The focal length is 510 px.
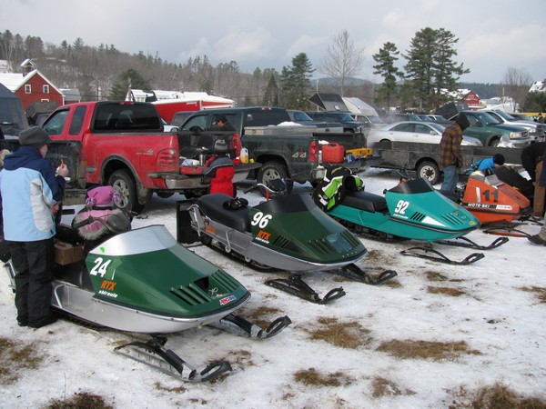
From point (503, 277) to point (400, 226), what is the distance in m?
1.41

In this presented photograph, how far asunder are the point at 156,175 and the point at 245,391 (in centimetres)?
496

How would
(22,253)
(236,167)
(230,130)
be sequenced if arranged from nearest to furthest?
(22,253) → (236,167) → (230,130)

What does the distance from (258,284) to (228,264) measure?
84cm

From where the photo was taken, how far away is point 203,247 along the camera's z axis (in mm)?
6973

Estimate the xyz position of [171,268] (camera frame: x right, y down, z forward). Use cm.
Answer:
(-78, 49, 391)

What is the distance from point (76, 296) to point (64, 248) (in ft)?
1.57

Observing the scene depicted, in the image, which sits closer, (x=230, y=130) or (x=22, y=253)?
(x=22, y=253)

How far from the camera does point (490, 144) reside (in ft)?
64.2

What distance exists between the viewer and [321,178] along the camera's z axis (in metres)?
7.82

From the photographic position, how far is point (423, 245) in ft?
23.5

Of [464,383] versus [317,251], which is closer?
[464,383]

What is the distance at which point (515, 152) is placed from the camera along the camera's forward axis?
494 inches

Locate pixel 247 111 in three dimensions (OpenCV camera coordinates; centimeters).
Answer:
(-57, -211, 1155)

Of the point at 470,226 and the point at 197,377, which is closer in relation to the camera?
the point at 197,377

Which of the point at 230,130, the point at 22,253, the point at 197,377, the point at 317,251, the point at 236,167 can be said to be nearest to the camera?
the point at 197,377

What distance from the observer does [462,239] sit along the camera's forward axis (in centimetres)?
744

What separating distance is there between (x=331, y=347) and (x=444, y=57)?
54.5 metres

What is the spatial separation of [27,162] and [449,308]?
4014 millimetres

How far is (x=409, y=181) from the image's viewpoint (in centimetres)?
690

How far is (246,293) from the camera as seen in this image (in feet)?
13.3

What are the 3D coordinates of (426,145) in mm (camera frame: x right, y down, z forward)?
(3934, -1506, 13086)

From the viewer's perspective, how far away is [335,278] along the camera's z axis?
230 inches
